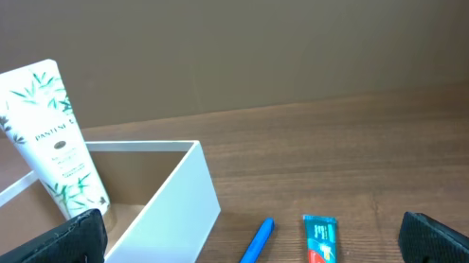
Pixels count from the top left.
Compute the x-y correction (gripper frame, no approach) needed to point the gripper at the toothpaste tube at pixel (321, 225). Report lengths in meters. 0.06 metres to the right and 0.17 metres down
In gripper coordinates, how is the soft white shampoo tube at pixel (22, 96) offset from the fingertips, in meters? 0.23 metres to the left, 0.04 metres down and 0.20 metres forward
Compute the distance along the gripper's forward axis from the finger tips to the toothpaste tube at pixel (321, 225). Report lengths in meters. 0.17 metres
